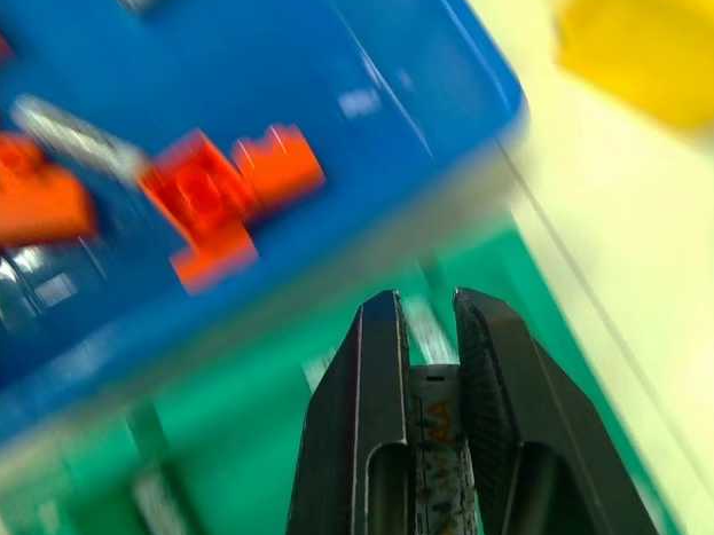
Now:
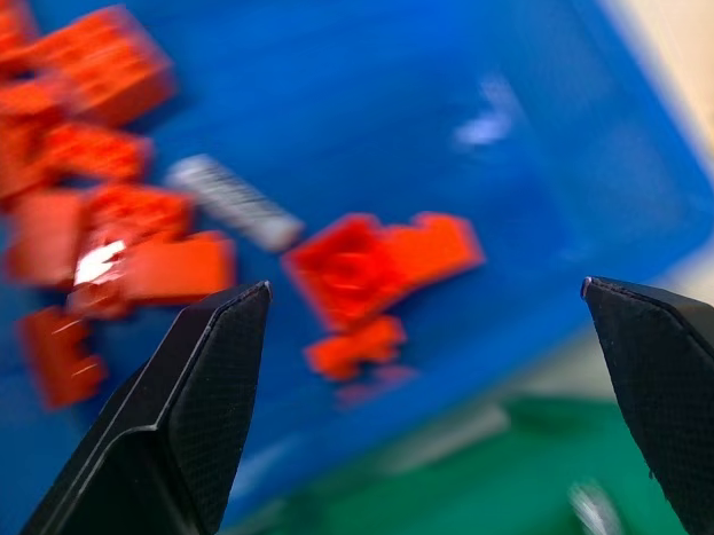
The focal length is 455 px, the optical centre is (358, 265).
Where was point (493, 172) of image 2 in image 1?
[335, 87]
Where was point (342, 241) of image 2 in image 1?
[186, 162]
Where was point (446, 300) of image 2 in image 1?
[296, 207]
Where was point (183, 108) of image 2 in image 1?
[14, 50]
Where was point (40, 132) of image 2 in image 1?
out of view
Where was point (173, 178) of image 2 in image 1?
[14, 121]
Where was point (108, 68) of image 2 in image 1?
out of view
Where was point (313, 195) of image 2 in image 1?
[160, 124]
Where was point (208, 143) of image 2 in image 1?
[46, 84]
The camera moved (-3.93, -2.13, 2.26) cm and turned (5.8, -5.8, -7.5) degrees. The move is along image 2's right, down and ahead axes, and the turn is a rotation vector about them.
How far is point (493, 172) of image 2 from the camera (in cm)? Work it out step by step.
In image 1: (335, 87)
Lens distortion: small
With the camera's turn undone = (335, 87) rotated by (-5.8, 5.8, 7.5) degrees = (401, 139)
Parallax in x = 401 - 493 = -92 px
Pixels from centre = 401 - 358 = 43 px
Depth = (focal length · move right - pixels from centre · move ahead) / parallax = (455 · (-3.93) - 43 · 2.26) / (-92) = (-1788.15 - 97.18) / (-92) = -1885.33 / (-92) = 20.5 cm
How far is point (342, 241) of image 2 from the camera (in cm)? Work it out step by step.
In image 1: (186, 162)
Lens distortion: small
With the camera's turn undone = (186, 162) rotated by (-5.8, 5.8, 7.5) degrees = (251, 194)
Parallax in x = 251 - 342 = -91 px
Pixels from centre = 251 - 358 = -107 px
Depth = (focal length · move right - pixels from centre · move ahead) / parallax = (455 · (-3.93) - (-107) · 2.26) / (-91) = (-1788.15 - (-241.82)) / (-91) = -1546.33 / (-91) = 17.0 cm
